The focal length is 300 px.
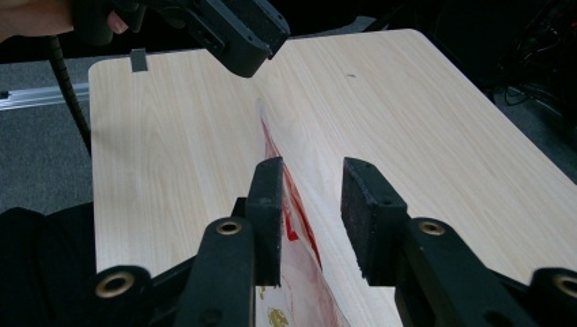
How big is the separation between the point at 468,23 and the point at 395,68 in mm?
1107

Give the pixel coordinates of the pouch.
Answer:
(293, 225)

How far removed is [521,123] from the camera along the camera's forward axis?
1.456 m

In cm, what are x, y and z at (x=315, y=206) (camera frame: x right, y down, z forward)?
(3.1, 4.9, 33.8)

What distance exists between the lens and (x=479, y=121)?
462 millimetres

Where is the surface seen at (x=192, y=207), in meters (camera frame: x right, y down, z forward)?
(-0.102, 0.048, 0.317)

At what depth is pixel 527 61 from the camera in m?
1.536

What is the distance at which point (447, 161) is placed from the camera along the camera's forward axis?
0.405 meters

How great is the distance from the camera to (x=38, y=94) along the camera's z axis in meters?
1.093

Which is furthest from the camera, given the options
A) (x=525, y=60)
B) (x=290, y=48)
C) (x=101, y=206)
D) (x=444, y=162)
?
(x=525, y=60)

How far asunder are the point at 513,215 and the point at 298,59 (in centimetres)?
37.7

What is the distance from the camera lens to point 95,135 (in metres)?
0.351

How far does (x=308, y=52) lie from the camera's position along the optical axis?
0.502 meters

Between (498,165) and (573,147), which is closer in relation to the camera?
(498,165)

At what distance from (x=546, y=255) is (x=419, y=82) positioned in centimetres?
30.0

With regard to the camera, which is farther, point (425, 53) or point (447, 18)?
point (447, 18)

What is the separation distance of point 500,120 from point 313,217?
367 mm

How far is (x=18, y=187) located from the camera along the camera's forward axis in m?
0.916
